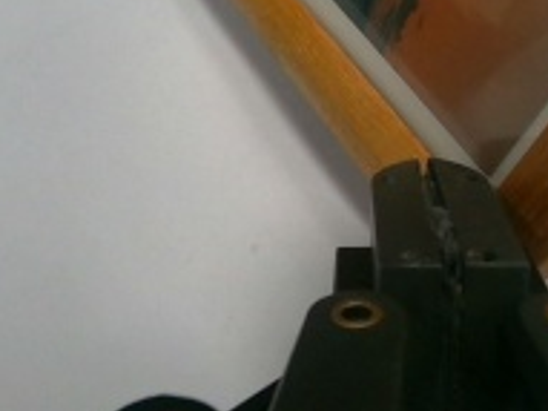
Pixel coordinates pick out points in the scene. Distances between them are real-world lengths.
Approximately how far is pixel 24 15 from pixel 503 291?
141 mm

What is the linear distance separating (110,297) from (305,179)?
0.146 feet

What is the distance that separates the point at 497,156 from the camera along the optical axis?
86 mm

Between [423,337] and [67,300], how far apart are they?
0.078 m

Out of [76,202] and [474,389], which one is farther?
[76,202]

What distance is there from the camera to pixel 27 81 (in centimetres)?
15.3

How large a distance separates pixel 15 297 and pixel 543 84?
0.103 meters

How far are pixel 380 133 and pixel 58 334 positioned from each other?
0.071 metres

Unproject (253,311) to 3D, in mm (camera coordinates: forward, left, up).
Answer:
(121, 3, -20)

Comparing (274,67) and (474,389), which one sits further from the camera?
(274,67)

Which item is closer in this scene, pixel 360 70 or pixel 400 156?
pixel 400 156

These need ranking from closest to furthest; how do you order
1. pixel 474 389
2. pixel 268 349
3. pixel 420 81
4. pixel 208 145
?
1. pixel 474 389
2. pixel 420 81
3. pixel 268 349
4. pixel 208 145

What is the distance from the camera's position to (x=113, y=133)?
0.474 feet

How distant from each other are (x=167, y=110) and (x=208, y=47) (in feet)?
0.066

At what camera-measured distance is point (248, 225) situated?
130mm

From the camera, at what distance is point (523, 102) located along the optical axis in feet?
0.264

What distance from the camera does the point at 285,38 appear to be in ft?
0.427

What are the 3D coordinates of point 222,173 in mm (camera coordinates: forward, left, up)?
(136, 10, 7)

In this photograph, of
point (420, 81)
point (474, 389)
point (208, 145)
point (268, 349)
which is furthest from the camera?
point (208, 145)

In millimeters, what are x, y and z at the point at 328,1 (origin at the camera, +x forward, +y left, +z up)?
(127, -11, 42)

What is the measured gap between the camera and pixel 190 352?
11.9 cm

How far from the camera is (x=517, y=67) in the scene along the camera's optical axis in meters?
0.084

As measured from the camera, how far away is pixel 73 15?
0.163 m
